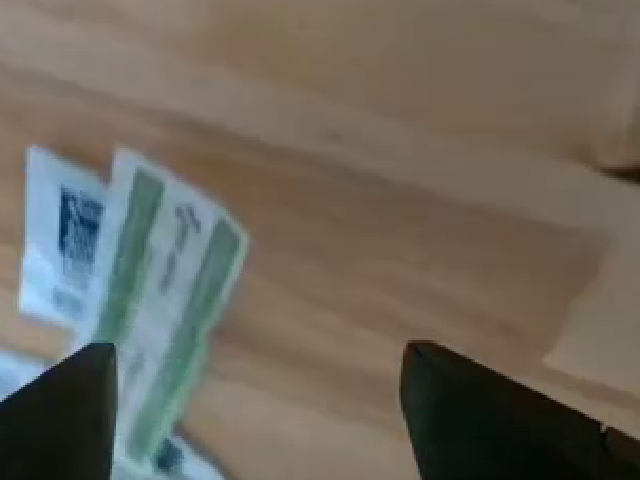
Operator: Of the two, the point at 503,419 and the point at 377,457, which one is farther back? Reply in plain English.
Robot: The point at 377,457 sits farther back.
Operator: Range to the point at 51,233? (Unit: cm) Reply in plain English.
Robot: Depth: 16.6 centimeters.
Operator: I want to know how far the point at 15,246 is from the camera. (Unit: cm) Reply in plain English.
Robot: 16.8 centimeters, roughly.
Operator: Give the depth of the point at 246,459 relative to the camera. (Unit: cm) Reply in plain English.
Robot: The point at 246,459 sits about 19.1 centimeters away.
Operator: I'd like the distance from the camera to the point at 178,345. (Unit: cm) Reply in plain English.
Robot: It's about 17.6 centimeters away.
